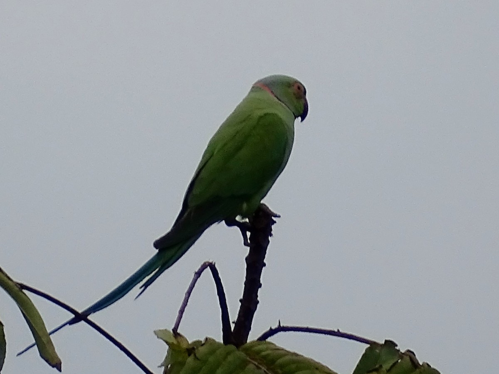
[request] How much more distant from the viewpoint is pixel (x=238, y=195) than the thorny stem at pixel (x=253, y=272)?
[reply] 9.6 in.
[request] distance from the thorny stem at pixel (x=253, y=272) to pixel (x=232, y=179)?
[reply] 10.2 in.
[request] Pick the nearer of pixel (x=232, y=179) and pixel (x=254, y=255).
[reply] Pixel (x=254, y=255).
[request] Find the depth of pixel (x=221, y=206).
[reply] 36.0 in.
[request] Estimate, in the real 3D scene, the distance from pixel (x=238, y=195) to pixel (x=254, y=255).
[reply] 9.2 in.
